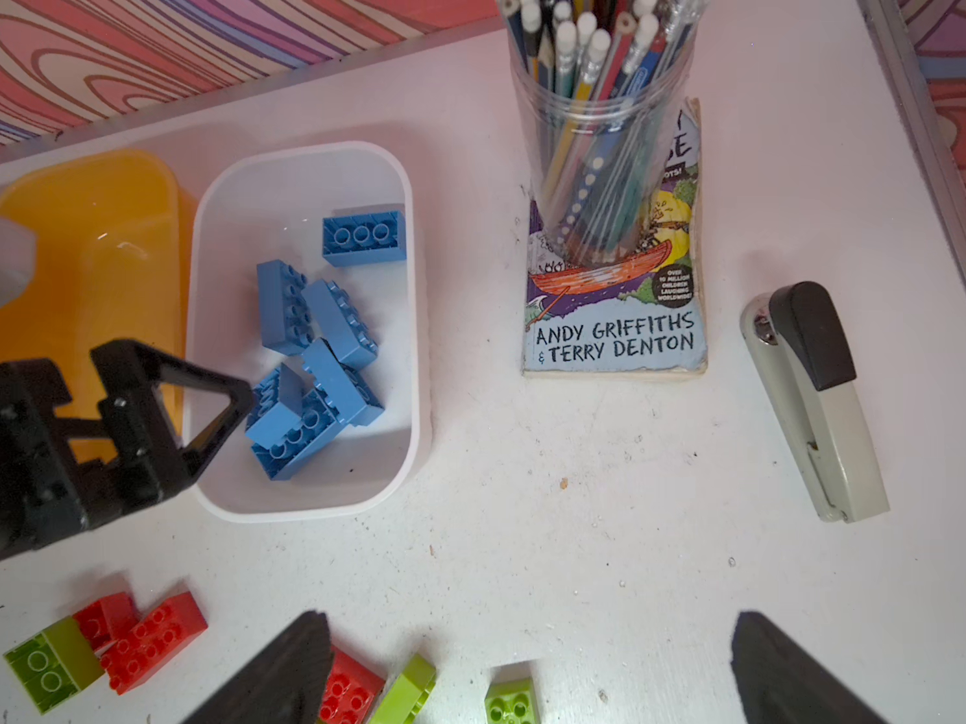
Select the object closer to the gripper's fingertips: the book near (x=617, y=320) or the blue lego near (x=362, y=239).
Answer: The book
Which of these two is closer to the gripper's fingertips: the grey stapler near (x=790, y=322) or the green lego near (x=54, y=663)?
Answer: The grey stapler
